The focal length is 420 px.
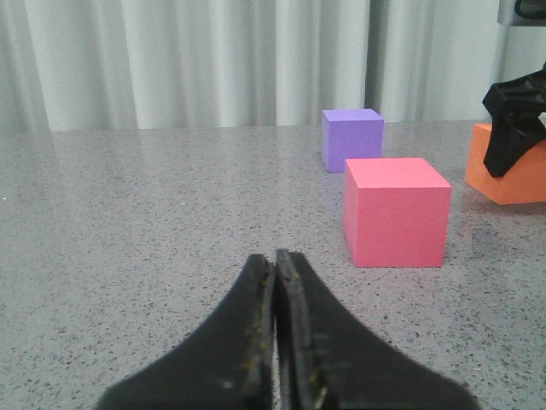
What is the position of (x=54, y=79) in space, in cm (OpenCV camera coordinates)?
(-34.6, -16.8, 66.5)

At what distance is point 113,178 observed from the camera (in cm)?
48.3

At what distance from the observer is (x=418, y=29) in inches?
26.40

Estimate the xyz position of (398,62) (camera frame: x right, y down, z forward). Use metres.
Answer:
(0.201, -0.198, 0.675)

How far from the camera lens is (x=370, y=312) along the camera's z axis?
9.87 inches

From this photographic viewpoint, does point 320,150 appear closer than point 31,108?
Yes

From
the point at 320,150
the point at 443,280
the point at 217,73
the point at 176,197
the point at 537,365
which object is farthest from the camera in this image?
the point at 217,73

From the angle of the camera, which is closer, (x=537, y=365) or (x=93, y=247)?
(x=537, y=365)

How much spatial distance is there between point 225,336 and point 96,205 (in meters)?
0.375

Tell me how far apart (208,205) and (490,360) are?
10.42 inches

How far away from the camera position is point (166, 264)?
0.306m

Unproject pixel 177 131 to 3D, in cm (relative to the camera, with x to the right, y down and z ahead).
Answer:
(-15.5, -8.7, 67.7)

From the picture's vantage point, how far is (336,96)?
70.4 centimetres

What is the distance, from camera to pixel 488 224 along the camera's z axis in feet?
1.154

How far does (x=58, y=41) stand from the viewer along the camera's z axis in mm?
652

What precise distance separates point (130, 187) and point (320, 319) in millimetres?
407

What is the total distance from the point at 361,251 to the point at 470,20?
539 millimetres

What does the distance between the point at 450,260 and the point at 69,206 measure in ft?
1.130

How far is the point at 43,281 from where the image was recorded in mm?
290

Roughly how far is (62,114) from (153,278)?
508 mm

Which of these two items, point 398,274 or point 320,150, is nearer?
point 398,274

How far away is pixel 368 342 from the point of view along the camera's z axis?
0.237 feet

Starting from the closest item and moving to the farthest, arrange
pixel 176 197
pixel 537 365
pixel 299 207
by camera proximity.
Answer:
pixel 537 365 < pixel 299 207 < pixel 176 197
